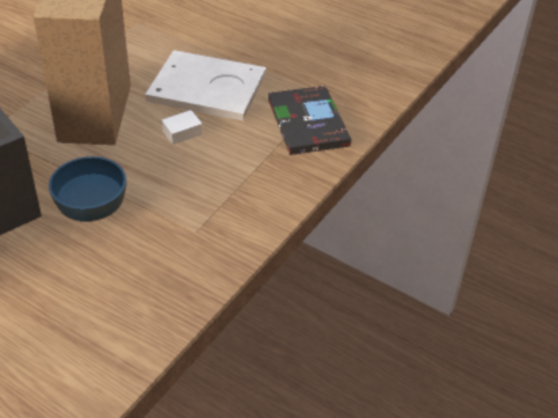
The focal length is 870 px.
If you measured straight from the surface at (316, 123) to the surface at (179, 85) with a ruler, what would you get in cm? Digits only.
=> 15
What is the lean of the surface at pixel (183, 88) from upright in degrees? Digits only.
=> 90
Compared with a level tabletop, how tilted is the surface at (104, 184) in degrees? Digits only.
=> 1
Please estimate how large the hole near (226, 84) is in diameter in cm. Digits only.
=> 4
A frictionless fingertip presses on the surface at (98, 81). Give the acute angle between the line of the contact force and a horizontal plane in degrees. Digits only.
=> 0
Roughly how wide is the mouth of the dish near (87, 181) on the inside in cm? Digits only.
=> 7
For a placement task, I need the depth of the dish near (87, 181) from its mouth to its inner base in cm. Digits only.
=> 2
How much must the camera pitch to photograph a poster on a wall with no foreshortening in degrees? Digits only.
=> 45
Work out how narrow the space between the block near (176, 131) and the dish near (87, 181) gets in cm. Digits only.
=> 7
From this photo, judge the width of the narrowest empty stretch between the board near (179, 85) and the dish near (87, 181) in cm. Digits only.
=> 12
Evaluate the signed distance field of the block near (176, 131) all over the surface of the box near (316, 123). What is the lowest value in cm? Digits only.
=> 8
